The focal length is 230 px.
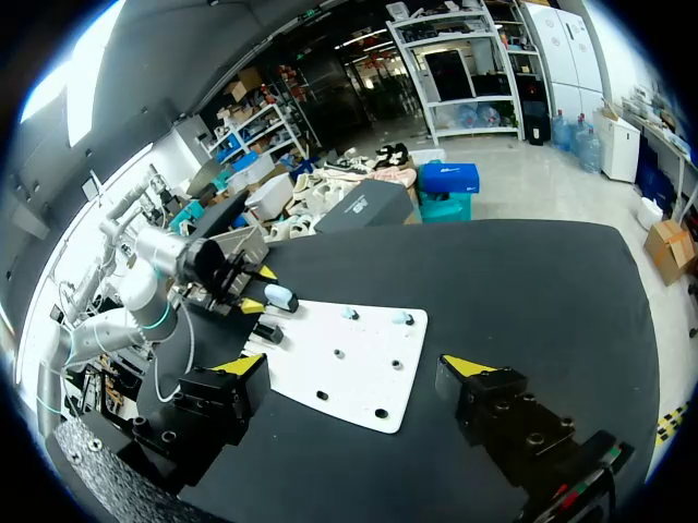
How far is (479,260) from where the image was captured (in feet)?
1.00

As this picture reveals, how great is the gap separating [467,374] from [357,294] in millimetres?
287

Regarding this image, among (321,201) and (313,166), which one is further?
(313,166)

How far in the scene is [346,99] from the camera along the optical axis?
3573 millimetres

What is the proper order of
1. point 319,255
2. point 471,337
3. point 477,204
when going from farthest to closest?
point 477,204, point 319,255, point 471,337

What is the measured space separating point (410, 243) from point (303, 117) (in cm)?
377.1

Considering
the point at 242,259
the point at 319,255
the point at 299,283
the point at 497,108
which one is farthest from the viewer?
the point at 497,108

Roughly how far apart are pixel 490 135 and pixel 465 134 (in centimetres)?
36.3

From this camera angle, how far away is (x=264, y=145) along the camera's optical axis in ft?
10.87

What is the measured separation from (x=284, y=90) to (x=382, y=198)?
3233 millimetres

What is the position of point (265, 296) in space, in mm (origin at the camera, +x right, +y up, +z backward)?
(-186, -49, -460)

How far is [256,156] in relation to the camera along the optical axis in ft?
7.97

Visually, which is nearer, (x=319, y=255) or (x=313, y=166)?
(x=319, y=255)

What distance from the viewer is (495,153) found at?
1.91 meters

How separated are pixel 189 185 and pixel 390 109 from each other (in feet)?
13.26

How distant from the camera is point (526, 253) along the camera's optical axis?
0.27m

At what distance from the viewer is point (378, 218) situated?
2.487 ft

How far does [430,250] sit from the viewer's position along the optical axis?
36.0 cm

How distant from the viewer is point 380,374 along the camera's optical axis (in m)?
0.25

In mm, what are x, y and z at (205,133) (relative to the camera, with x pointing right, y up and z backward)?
(-3347, 3174, -3676)

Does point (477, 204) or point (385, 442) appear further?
point (477, 204)

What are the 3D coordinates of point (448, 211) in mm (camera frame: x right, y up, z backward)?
(489, 319, -1085)

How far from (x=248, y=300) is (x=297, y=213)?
93.6cm
